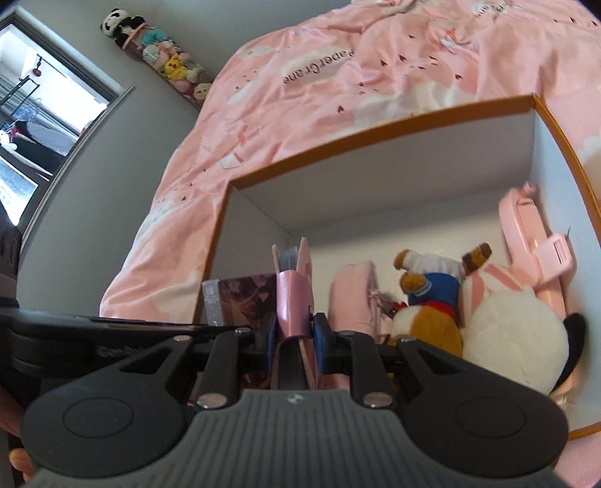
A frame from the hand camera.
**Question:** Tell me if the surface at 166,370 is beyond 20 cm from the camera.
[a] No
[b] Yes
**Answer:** a

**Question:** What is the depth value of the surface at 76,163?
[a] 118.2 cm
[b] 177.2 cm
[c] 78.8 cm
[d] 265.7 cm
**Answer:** a

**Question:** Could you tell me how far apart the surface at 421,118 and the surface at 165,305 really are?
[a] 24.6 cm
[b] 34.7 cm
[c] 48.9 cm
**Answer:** b

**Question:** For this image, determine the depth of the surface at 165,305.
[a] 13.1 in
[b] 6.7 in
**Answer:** a

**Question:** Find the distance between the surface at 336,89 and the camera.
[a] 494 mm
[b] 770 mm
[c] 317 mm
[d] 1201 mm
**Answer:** a

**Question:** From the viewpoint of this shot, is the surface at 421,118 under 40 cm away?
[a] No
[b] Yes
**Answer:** b

